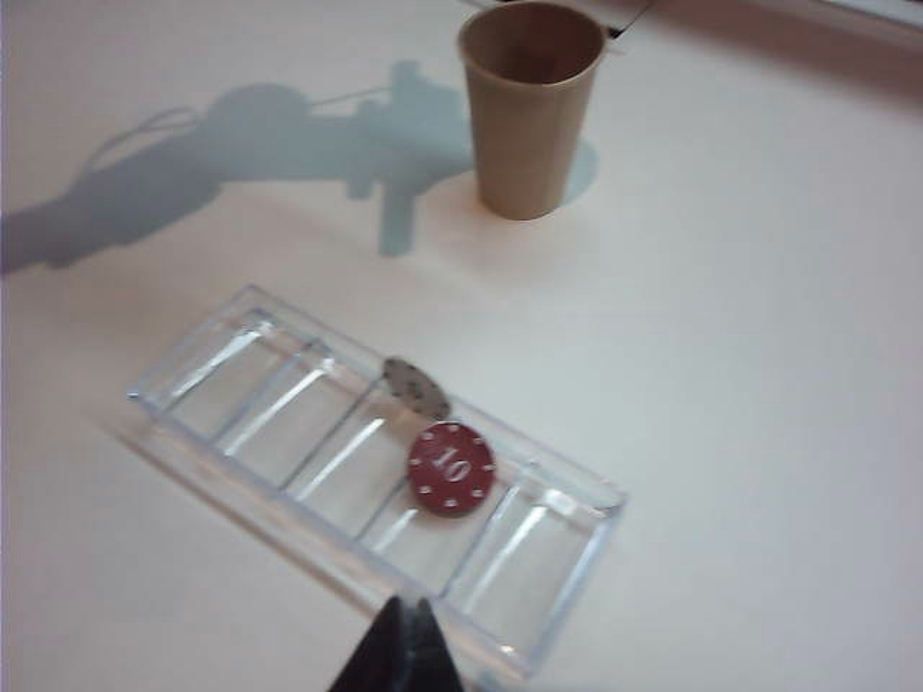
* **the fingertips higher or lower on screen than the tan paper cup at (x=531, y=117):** Lower
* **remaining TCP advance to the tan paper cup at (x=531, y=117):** 0.284 metres
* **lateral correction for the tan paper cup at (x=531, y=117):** Right
